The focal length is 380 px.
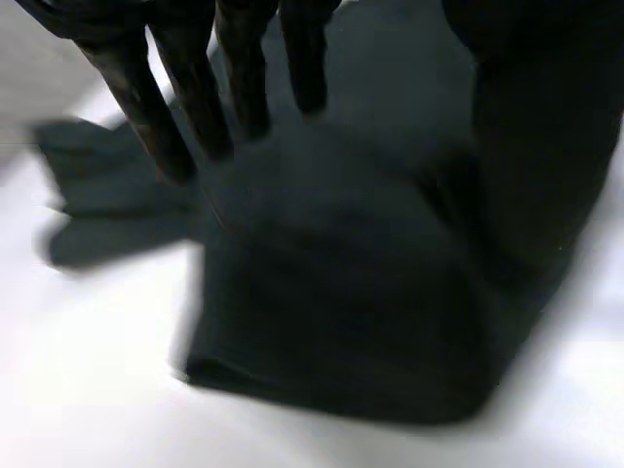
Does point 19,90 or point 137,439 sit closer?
point 137,439

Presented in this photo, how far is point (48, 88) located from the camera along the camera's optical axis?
68.2cm

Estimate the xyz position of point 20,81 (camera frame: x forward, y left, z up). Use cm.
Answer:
(64.9, 50.0, 26.7)

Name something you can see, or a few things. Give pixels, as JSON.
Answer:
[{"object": "shorts", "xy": [331, 292]}]

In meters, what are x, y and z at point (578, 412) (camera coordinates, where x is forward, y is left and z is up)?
(0.206, -0.144, -0.095)

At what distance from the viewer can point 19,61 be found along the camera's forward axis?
0.644 m

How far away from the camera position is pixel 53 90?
2.259 ft

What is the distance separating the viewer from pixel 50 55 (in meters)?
0.677

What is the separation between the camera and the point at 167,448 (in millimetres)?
247

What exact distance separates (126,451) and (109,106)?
539mm

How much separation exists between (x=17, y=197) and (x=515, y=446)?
65.0 centimetres

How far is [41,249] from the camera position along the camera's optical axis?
1.310ft

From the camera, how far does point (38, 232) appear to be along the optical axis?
42.3 cm

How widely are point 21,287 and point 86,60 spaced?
540mm

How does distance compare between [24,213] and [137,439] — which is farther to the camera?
[24,213]

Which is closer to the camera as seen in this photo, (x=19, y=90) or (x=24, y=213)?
(x=24, y=213)

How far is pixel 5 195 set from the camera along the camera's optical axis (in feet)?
1.870

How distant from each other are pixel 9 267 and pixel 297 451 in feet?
1.241
